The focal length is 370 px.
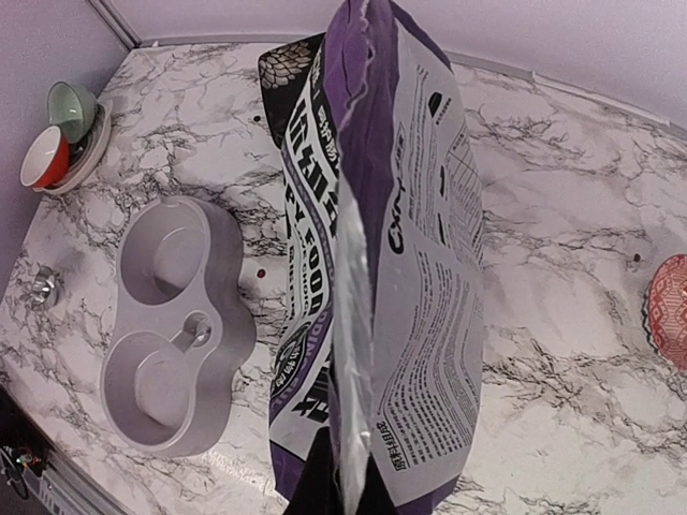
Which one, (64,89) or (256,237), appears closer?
(256,237)

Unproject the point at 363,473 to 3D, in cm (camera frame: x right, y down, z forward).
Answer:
(0.6, 4.4, 6.6)

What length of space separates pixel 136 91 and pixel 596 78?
74.9cm

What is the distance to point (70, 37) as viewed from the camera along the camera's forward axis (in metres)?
0.519

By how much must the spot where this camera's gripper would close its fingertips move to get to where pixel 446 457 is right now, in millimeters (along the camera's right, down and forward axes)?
(41, 25, 27)

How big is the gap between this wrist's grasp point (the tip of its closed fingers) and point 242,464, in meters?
0.316

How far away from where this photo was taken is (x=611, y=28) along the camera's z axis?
12.02 inches

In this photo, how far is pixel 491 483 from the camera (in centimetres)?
28.9

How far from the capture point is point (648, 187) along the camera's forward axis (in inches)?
13.34

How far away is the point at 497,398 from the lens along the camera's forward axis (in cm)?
31.5

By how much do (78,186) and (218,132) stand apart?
11.18 inches

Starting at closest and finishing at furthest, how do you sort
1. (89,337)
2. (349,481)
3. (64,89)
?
(349,481) → (89,337) → (64,89)

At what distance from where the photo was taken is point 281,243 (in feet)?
1.341

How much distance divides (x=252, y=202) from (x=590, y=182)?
1.336 ft

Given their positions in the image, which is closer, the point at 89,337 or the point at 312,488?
the point at 312,488

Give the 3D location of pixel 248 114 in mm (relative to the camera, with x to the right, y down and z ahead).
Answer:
(-120, -195, 483)

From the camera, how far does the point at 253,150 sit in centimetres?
45.9

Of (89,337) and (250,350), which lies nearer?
(250,350)

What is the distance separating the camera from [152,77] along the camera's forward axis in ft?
1.866

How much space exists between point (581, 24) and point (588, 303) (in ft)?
1.109

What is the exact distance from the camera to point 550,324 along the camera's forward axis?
0.325 metres

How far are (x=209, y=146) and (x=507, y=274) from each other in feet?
1.339

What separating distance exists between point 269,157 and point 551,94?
0.383 m

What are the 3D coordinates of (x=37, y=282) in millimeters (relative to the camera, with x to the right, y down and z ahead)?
(-460, 44, 443)

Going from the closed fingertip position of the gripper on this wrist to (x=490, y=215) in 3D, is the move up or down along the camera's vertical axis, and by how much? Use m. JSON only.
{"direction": "up", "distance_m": 0.094}

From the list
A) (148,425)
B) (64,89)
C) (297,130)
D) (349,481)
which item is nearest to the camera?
(349,481)

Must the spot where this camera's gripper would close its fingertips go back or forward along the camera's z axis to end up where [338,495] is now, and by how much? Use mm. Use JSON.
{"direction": "back", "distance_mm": 27}
